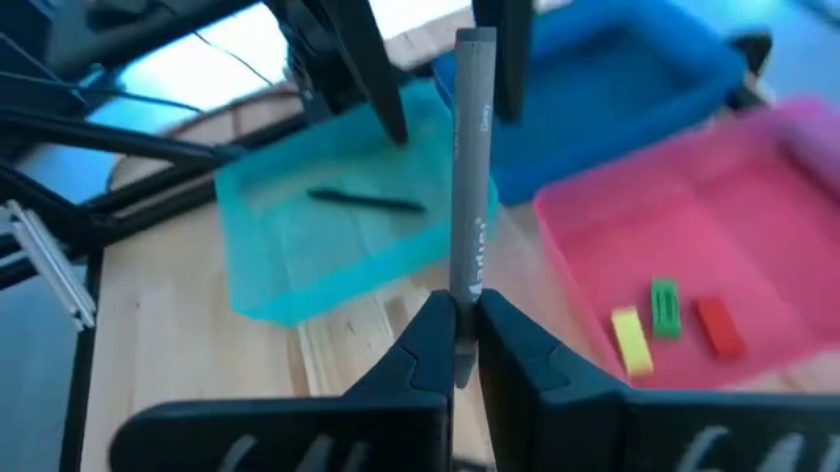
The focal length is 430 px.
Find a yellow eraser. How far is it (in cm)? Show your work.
Position in the image: (630, 337)
Endpoints: (621, 308), (642, 376)
Apparent size = sqrt((642 - 621)**2 + (376 - 308)**2) = 71 px
Actual size ~ 5.5 cm
Depth = focal length * actual size / apparent size = 430 * 5.5 / 71 = 33.3 cm
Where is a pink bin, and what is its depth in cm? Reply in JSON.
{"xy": [735, 236], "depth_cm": 37.5}
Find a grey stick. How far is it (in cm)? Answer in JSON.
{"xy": [469, 171], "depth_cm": 9.0}
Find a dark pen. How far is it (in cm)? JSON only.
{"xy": [368, 198], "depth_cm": 47.6}
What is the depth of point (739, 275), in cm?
35.7
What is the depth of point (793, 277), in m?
0.347
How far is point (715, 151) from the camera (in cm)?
38.7
